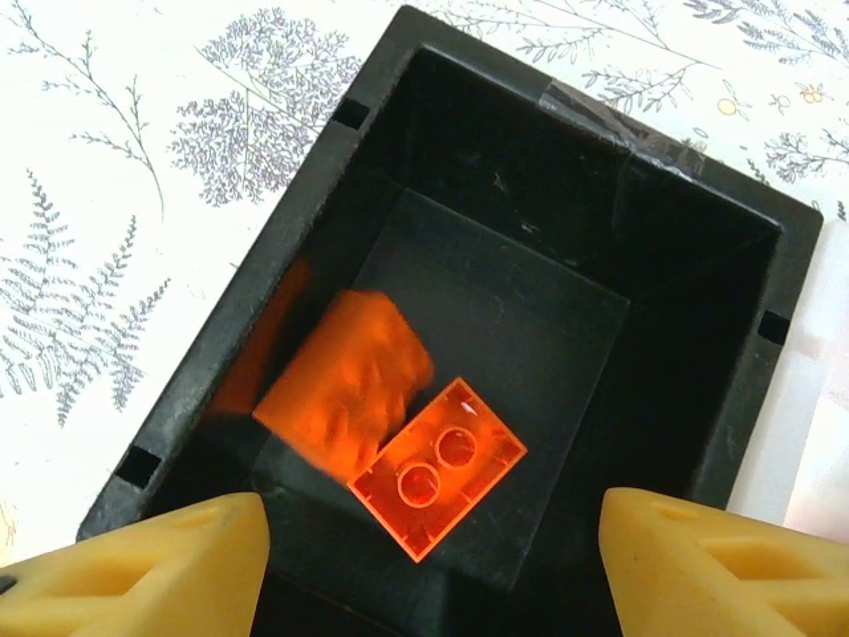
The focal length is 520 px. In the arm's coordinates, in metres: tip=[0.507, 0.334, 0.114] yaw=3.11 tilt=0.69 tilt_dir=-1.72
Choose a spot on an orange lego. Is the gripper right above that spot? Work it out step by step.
Orange lego: pixel (455, 450)
Where the gripper would land: (412, 488)
Gap right in the picture ≈ 0.014 m
Gap up in the picture ≈ 0.010 m
Picture right, in the arm's axes = (cos(yaw), sin(yaw)) = (cos(3.11), sin(3.11)) = (-1.000, 0.032)
Picture up, in the arm's axes = (-sin(yaw), cos(yaw)) = (-0.032, -1.000)
Move = gap right × picture right + gap up × picture up = 0.014 × (-1.000, 0.032) + 0.010 × (-0.032, -1.000) = (-0.014, -0.010) m
Target = tip + move = (0.507, 0.334) + (-0.014, -0.010) = (0.493, 0.324) m
Length of the move = √((-0.014)² + (-0.010)²) = 0.017 m
Lined up (within 0.02 m)? 0.017 < 0.02, so yes
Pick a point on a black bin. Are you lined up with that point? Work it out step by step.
Black bin: pixel (579, 266)
Where the gripper would land: (412, 488)
Gap right in the picture ≈ 0.065 m
Gap up in the picture ≈ 0.077 m
Picture right, in the arm's axes = (cos(yaw), sin(yaw)) = (cos(3.11), sin(3.11)) = (-1.000, 0.032)
Picture up, in the arm's axes = (-sin(yaw), cos(yaw)) = (-0.032, -1.000)
Move = gap right × picture right + gap up × picture up = 0.065 × (-1.000, 0.032) + 0.077 × (-0.032, -1.000) = (-0.067, -0.075) m
Target = tip + move = (0.507, 0.334) + (-0.067, -0.075) = (0.440, 0.259) m
Length of the move = √((-0.067)² + (-0.075)²) = 0.101 m
Lined up (within 0.02 m)? 0.101 ≥ 0.02, so no
